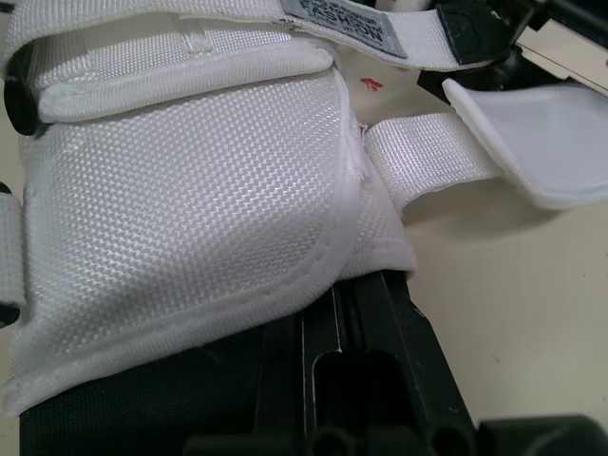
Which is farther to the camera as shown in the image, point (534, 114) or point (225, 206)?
point (534, 114)

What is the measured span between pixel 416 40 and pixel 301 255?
77 millimetres

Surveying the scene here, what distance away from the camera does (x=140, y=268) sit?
62 millimetres

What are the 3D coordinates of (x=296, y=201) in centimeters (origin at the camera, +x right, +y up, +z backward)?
(-0.2, 0.5, -6.5)

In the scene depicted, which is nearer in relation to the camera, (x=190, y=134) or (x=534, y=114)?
(x=190, y=134)

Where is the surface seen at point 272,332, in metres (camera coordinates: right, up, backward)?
(-0.006, -0.017, -0.061)

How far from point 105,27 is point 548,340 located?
143 millimetres

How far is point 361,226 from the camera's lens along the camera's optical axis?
6.8 cm

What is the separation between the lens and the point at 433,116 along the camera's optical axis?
0.106 metres

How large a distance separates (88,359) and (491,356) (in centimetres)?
10.2

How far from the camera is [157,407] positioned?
6.6 centimetres

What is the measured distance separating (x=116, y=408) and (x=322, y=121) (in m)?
0.067

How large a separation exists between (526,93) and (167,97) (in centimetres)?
9.9

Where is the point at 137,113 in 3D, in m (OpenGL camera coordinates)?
(-0.034, 0.023, -0.075)

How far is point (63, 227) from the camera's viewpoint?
69 mm

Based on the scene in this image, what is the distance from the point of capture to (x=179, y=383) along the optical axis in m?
0.068

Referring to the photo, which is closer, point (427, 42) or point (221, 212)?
point (221, 212)

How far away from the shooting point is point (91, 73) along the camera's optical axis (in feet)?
0.249

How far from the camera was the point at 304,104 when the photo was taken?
0.079 m

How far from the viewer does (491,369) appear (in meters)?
0.105

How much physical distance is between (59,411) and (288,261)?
4.8 centimetres
